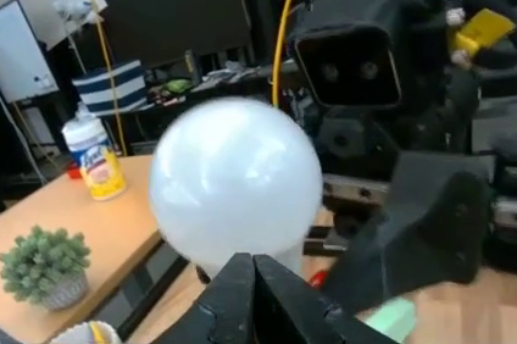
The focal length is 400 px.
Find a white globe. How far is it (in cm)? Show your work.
Position in the image: (237, 172)
Opposite edges: (150, 187), (321, 187)
Size in the image = 321 - 150 = 171 px
True size: about 5.5 cm
Distance = focal length * true size / size in the image = 400 * 5.5 / 171 = 12.9 cm
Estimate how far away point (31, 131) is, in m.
4.286
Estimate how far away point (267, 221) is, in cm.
12.2
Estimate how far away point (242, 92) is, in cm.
209.7
